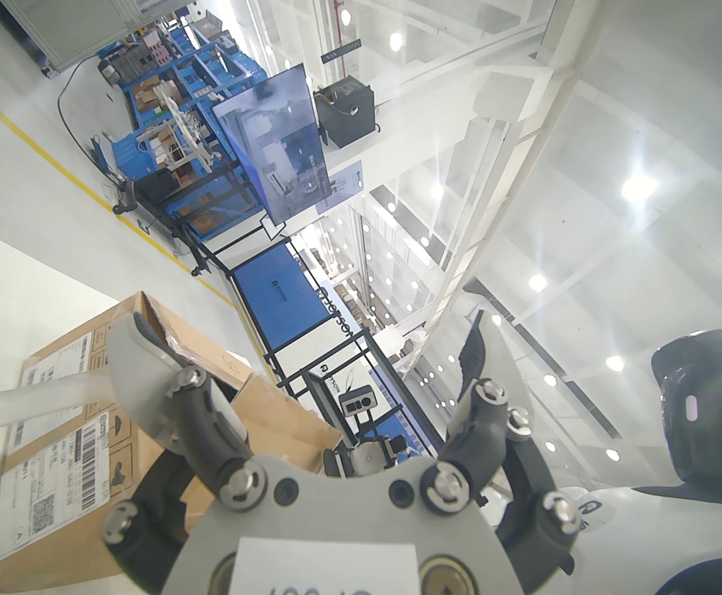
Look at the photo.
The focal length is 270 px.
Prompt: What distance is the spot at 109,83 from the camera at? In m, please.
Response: 3.771

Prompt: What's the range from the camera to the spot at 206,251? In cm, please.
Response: 349.8

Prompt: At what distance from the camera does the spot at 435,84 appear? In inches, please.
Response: 157.6

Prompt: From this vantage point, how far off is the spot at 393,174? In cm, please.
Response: 459.6

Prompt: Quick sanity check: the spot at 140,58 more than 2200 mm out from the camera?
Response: Yes

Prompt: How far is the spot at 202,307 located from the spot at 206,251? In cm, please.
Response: 116.4

